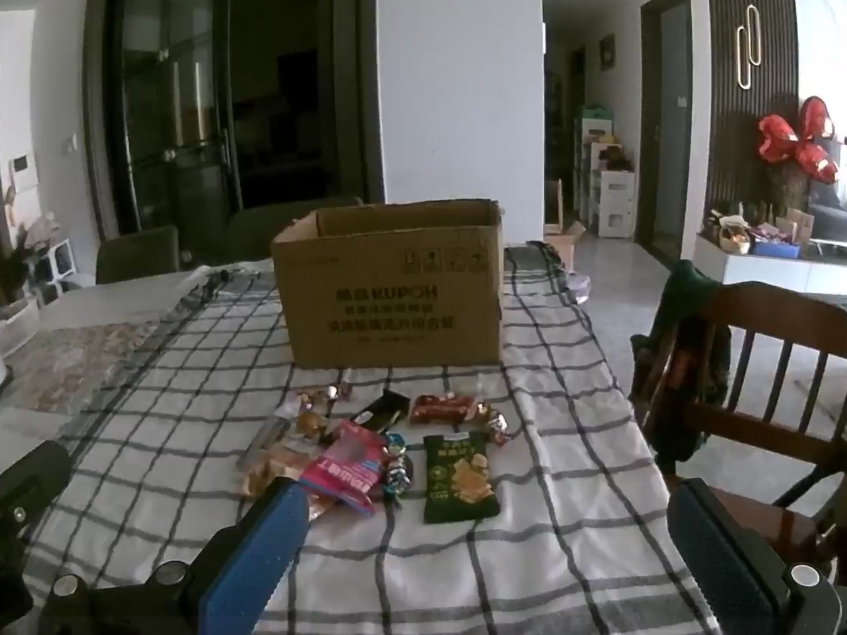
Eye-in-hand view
By true physical size, the smaller of the green packet near (x=460, y=493) and the cardboard box near (x=401, y=285) is the green packet.
The vertical direction in the picture that takes the green packet near (x=460, y=493) to the cardboard box near (x=401, y=285) is up.
Vertical direction of the pink packet near (x=349, y=468) from the cardboard box near (x=401, y=285) in the frame: down
